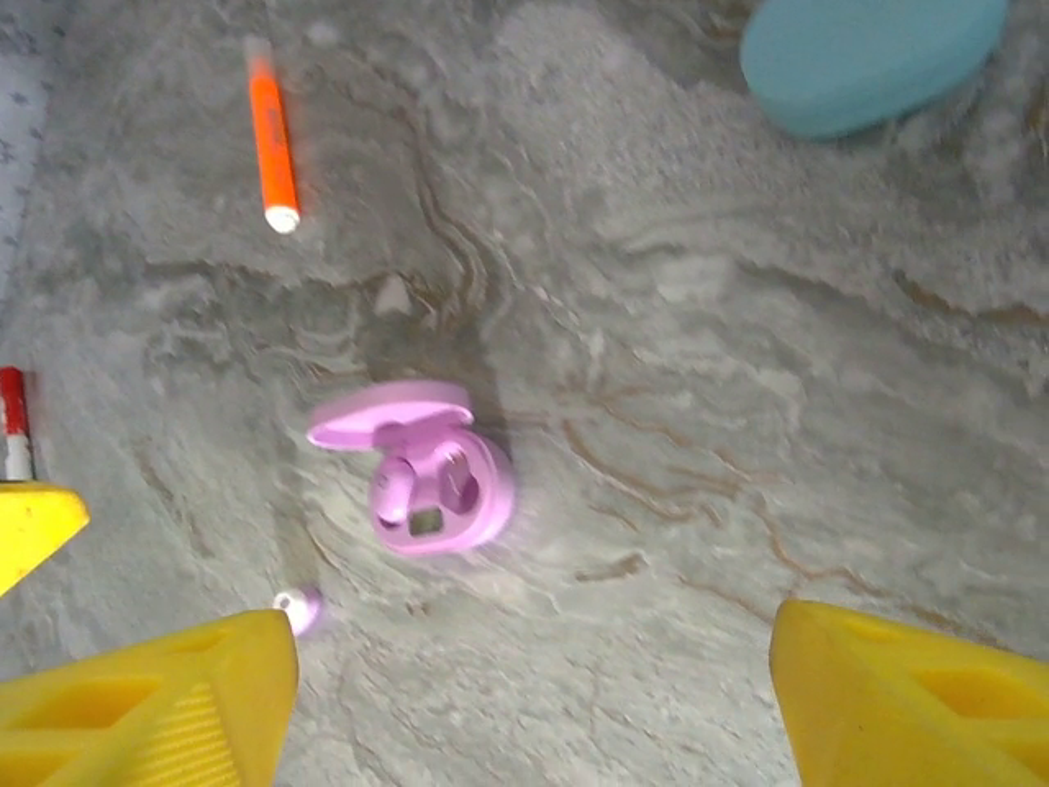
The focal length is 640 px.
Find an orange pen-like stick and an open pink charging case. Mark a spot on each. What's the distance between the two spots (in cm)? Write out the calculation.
Orange pen-like stick: at (271, 140), depth ≈ 33.4 cm
Open pink charging case: at (430, 484), depth ≈ 22.0 cm
Offset across the image ≈ 19.3 cm
Depth offset = 33.4 − 22.0 = 11.4 cm
Total distance = √(offset across the image² + depth offset²) = √(19.3² + 11.4²) = 22.4 cm
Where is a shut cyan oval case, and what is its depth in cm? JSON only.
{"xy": [869, 50], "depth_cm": 15.2}
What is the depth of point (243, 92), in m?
0.388
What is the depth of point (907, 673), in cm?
6.9
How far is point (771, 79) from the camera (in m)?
0.167
